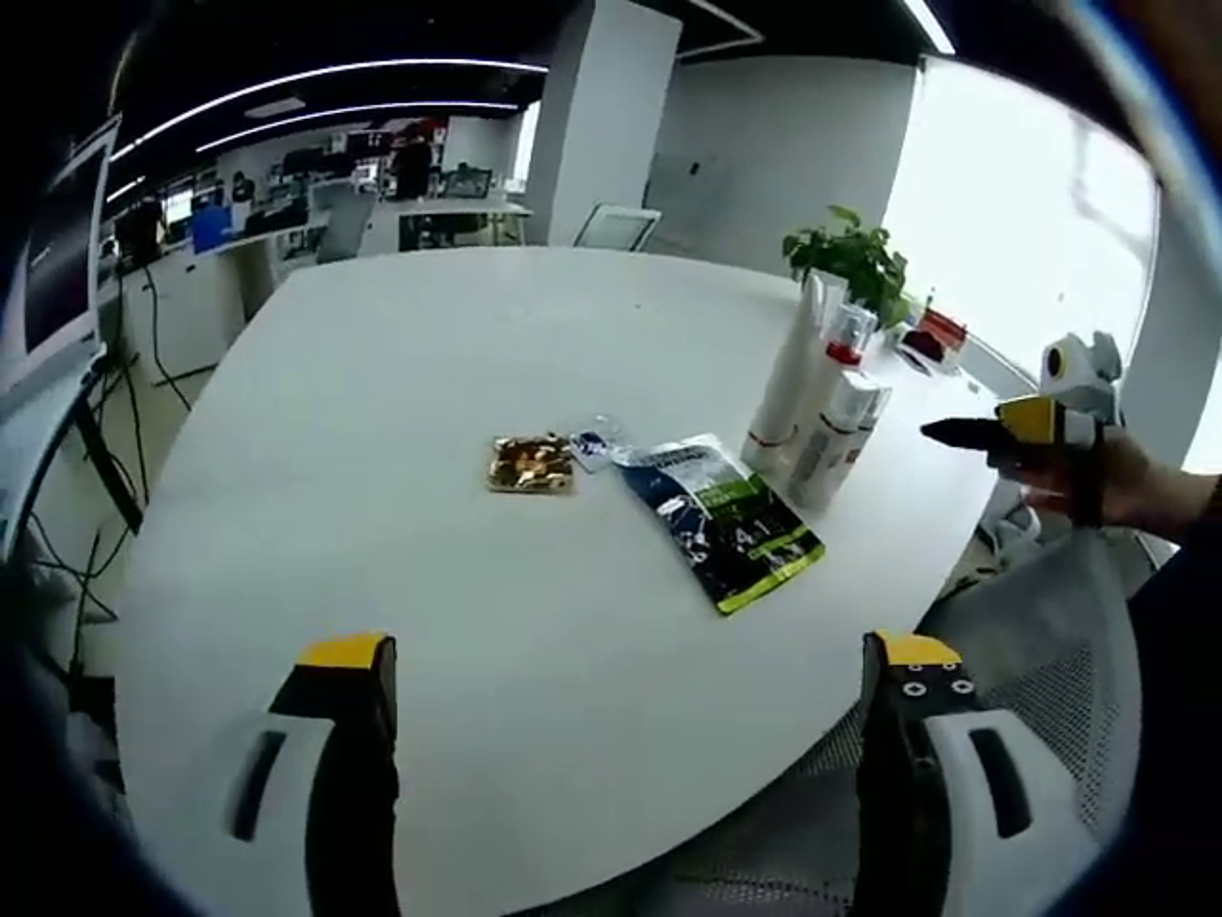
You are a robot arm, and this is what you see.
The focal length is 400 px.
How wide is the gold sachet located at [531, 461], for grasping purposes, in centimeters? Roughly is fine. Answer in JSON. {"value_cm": 7}
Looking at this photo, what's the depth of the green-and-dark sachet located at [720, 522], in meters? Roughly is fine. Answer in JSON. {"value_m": 0.30}
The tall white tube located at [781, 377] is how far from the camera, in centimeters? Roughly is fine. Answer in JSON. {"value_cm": 31}
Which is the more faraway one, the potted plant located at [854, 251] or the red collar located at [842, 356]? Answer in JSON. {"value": "potted plant"}
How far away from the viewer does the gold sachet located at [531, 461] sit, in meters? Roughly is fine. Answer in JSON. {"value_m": 0.32}
